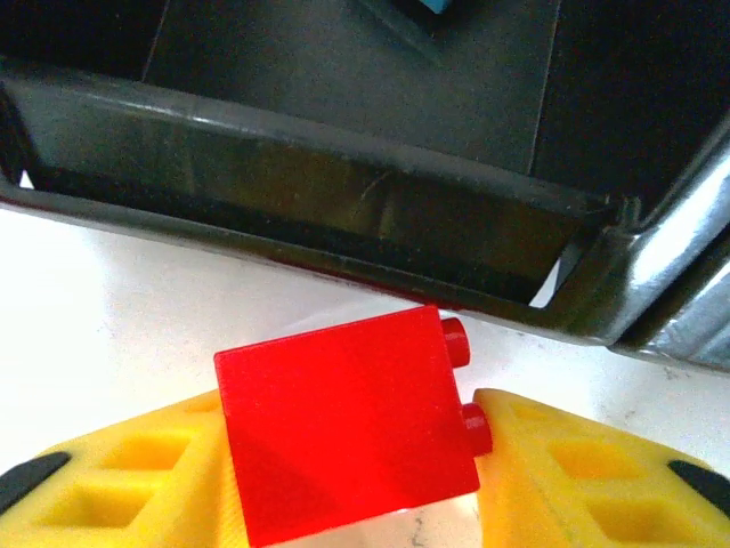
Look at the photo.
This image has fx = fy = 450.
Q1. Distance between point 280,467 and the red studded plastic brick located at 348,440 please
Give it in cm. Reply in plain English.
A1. Roughly 1.2 centimetres in a straight line.

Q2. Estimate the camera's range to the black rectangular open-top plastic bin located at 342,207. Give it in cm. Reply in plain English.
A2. Looks like 7.1 centimetres.

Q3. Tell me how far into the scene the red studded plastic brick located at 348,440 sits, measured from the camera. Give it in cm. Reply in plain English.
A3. 7.2 centimetres or so.

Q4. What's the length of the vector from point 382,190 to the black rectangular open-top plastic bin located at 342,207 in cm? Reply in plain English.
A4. Just about 0.7 centimetres.

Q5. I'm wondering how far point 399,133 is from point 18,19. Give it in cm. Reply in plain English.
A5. About 7.5 centimetres, straight-line.

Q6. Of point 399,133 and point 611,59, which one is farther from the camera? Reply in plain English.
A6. Point 399,133, it's more distant.

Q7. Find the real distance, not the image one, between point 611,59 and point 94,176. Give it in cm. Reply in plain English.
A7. Best guess: 9.4 centimetres.

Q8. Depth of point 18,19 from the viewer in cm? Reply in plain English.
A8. Estimated at 7.1 centimetres.

